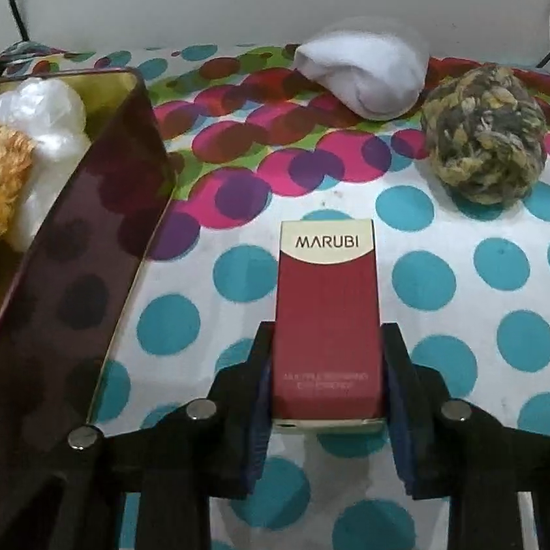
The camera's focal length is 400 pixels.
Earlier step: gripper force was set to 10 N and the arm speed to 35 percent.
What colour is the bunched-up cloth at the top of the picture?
White
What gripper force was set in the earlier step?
The gripper force was set to 10 N.
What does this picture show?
A black gripper is closed around a small MARUBI box above a cloth covered in dots, with a few other items nearby.
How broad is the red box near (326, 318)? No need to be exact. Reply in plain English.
Something like 28 mm.
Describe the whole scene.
Two black gripper jaws reach in from the bottom and sit on either side of a small red box with a cream top. The surface is covered by a white cloth with teal dots and a pink, purple and green pattern towards the back. A dark open container with wrapped items is on the left, and a bunched white cloth and a mottled ball are at the back right.
